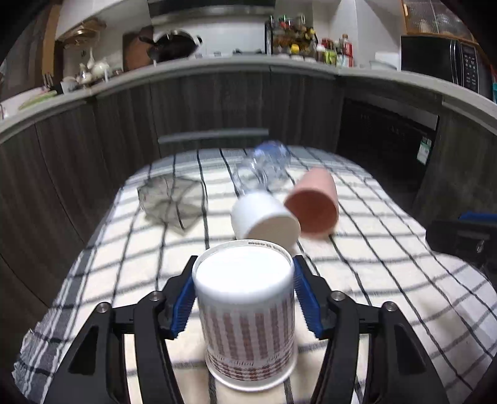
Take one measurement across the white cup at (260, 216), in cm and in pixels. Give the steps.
Actual span ≈ 7.9 cm
Edge pixels: (232, 210), (300, 226)
Span in the image = √((300 - 232)² + (226 - 210)²) = 70 px
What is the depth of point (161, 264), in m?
0.214
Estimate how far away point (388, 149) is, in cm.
58.2
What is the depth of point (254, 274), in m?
0.094
